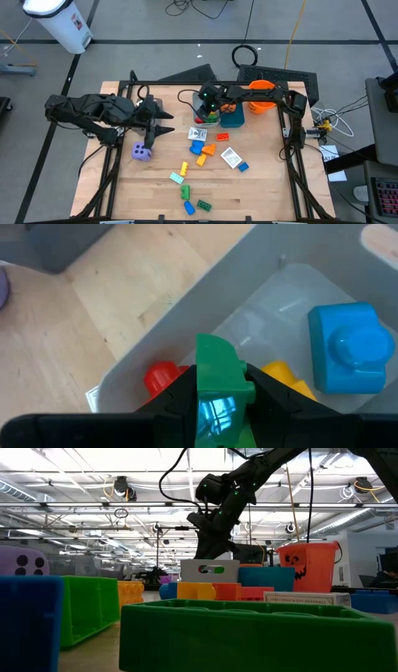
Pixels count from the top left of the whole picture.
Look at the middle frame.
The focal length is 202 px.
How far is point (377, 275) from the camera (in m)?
0.125
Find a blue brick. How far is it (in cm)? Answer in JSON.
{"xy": [346, 355], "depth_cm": 11.7}
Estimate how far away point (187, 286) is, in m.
0.204
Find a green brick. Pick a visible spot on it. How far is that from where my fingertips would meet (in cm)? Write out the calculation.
Where the fingertips would meet: at (219, 371), depth ≈ 10.9 cm
Green brick: at (217, 387), depth ≈ 7.4 cm
Ahead = object depth - fingertip depth = 7.4 - 10.9 = -3.5 cm
Right of the fingertips ≈ -0.4 cm
Down from the fingertips ≈ 0.0 cm
Straight-line distance = √(ahead² + right² + down²) = √((-3.5)² + (-0.4)² + 0.0²) = 3.5 cm
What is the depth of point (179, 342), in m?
0.154
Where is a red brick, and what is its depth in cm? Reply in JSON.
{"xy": [163, 377], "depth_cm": 13.5}
